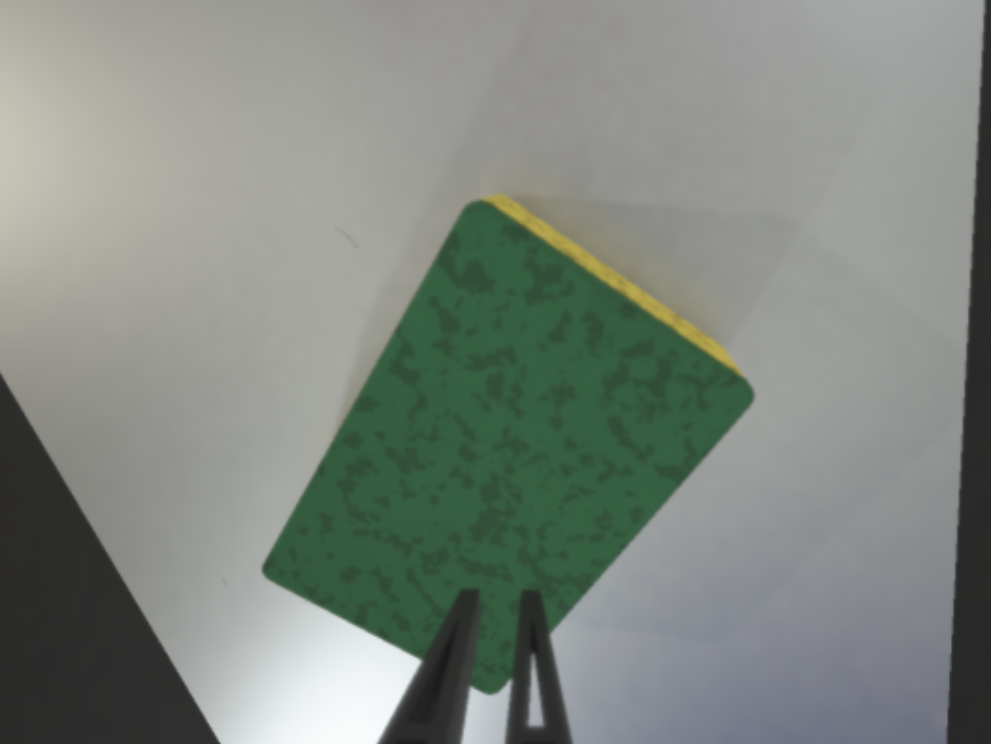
the sponge up/down offset (gripper frame) ... 1.8 cm up
the point at column 108, row 628 up/down offset (gripper frame) ... 6.6 cm down
the point at column 880, row 200 up/down offset (gripper frame) ... 6.1 cm up
the point at column 108, row 628 lateral position vs fingertips ... 13.1 cm left
sideways offset of the point at column 969, row 503 from fingertips ... 11.3 cm right
TCP lateral offset to the point at column 880, row 200 ... 7.6 cm right
sensor-to-sponge distance ... 11.7 cm
forward gap from the fingertips along the gripper's pointing direction to the point at column 880, row 200 ... 5.4 cm
